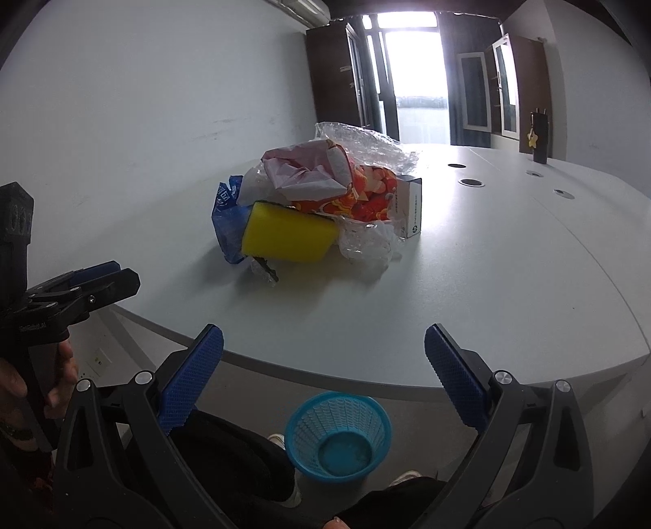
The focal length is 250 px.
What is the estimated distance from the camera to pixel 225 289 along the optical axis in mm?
271

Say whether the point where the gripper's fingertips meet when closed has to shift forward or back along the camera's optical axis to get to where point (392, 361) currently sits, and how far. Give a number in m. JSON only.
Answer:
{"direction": "forward", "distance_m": 0.034}

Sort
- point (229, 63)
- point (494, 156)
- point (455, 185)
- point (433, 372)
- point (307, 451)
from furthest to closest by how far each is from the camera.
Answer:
point (229, 63)
point (494, 156)
point (307, 451)
point (455, 185)
point (433, 372)

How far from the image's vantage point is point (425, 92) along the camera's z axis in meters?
2.68

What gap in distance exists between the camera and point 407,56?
2.46 metres

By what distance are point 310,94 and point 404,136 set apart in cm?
164.2

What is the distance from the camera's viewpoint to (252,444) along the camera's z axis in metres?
0.39

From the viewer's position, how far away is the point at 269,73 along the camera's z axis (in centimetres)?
145.7

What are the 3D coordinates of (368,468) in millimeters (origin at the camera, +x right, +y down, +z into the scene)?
(104, 497, 427)

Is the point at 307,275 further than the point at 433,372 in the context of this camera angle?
Yes

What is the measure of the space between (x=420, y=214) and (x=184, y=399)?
1.036 ft

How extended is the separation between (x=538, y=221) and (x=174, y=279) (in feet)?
1.88

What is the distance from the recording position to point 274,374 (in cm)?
18.4

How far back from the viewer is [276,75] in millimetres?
1535

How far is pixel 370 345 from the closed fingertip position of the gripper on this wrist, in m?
0.07

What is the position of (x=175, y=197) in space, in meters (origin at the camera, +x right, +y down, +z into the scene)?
(-0.593, -0.236, 0.850)

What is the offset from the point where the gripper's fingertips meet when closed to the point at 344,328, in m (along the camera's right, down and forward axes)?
(0.015, 0.022, 0.070)

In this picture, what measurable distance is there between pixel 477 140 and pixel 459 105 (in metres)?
0.51

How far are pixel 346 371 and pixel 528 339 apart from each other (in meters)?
0.15

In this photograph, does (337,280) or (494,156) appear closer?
(337,280)

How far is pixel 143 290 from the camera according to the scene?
0.954 feet

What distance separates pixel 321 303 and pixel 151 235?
49.8cm

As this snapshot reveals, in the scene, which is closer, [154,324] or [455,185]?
[154,324]

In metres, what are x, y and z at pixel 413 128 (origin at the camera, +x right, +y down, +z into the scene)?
(1.262, -1.809, 3.034)

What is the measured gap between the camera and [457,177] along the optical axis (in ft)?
1.76

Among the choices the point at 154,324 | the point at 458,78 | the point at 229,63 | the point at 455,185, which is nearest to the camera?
the point at 154,324

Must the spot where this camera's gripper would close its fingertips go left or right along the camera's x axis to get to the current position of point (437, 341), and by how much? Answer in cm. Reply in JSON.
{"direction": "right", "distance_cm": 4.9}
